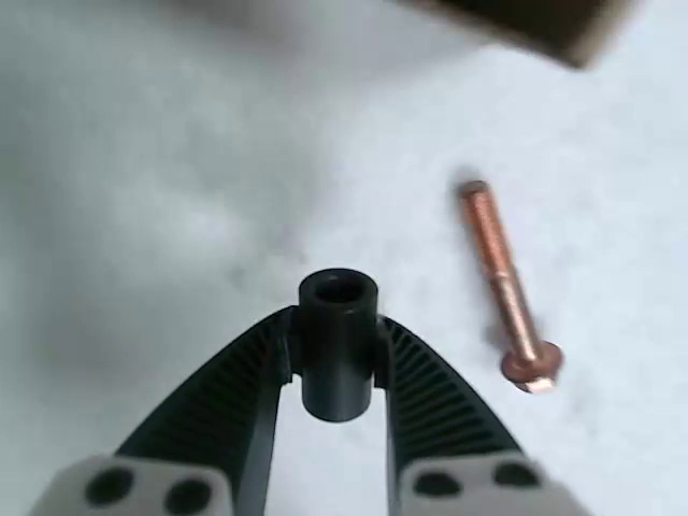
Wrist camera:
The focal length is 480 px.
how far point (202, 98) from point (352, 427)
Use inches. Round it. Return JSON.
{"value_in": 5}
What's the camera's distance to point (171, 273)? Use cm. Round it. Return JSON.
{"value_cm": 16}
